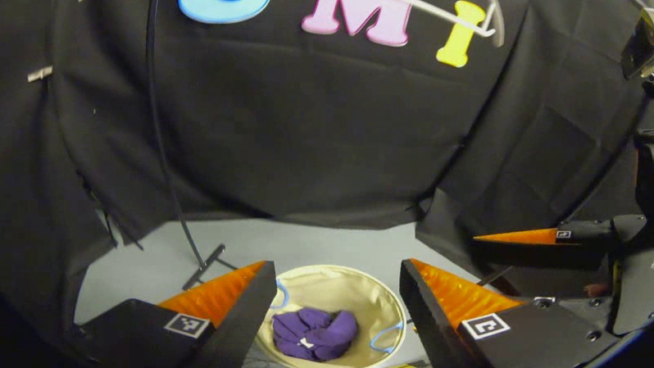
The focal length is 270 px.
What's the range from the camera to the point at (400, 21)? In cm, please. Roughly 62.9 centimeters.
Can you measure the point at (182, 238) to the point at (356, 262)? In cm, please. Estimated: 87.6 centimeters.
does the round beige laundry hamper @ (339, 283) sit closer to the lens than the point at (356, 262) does yes
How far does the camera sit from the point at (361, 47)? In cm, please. I'd estimate 69.0 centimeters.
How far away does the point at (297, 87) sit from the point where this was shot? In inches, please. 30.1 inches from the camera.
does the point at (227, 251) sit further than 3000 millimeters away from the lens no
